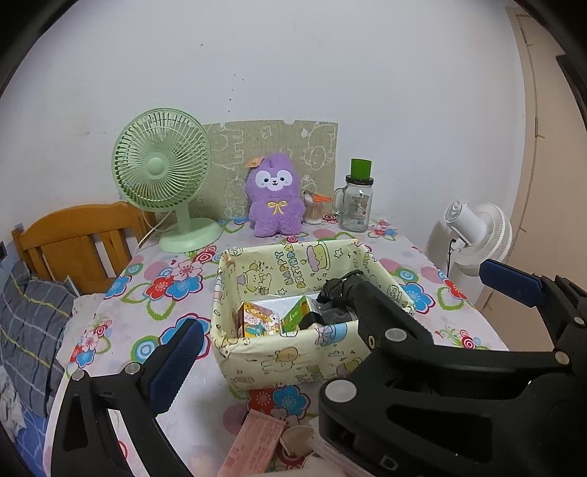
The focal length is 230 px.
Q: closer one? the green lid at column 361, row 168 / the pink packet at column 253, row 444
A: the pink packet
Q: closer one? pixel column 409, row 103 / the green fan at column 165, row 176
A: the green fan at column 165, row 176
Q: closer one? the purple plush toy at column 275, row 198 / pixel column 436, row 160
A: the purple plush toy at column 275, row 198
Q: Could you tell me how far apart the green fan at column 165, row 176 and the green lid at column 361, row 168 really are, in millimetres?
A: 430 mm
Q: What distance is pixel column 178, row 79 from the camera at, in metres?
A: 0.408 m
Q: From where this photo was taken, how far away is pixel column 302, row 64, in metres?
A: 0.448 m
